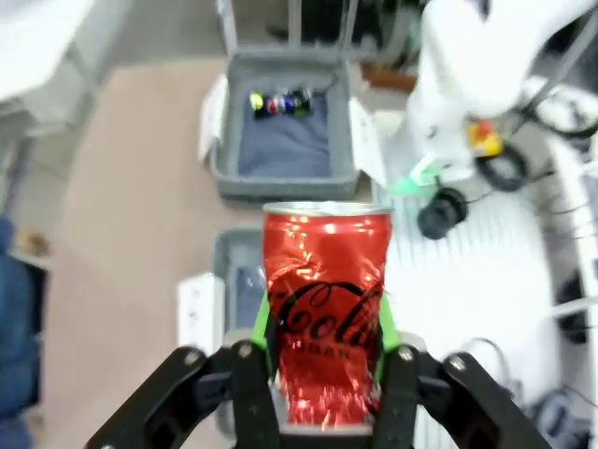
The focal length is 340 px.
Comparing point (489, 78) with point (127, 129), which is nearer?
point (489, 78)

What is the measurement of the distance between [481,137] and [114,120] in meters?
0.810

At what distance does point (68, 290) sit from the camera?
48.4 centimetres

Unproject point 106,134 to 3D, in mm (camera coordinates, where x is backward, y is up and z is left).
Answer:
(-606, 228, 422)

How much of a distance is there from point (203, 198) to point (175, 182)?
0.068 metres

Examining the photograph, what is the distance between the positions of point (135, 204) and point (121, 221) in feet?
0.132

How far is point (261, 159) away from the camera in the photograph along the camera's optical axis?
58.3cm

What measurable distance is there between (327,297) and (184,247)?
1.522ft

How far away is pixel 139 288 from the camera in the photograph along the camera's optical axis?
0.505 m

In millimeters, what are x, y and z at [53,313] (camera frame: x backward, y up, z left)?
(-466, -127, 443)

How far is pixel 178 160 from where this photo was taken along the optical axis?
60.0 cm

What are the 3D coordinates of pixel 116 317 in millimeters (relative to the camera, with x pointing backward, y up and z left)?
(-483, -124, 310)

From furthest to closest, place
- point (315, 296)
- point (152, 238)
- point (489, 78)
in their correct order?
point (152, 238) > point (489, 78) > point (315, 296)

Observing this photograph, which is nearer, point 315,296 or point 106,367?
point 315,296

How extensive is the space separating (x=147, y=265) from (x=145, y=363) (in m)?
0.162

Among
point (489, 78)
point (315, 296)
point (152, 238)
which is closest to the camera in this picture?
point (315, 296)

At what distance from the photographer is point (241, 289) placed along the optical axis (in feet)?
1.674

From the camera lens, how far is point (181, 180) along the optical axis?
0.584 metres

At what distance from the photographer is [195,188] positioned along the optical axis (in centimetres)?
58.1

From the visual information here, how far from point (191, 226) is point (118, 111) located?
1.145 feet

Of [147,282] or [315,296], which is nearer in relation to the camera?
[315,296]

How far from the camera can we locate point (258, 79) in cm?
63.9

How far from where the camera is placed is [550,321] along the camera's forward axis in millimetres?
561
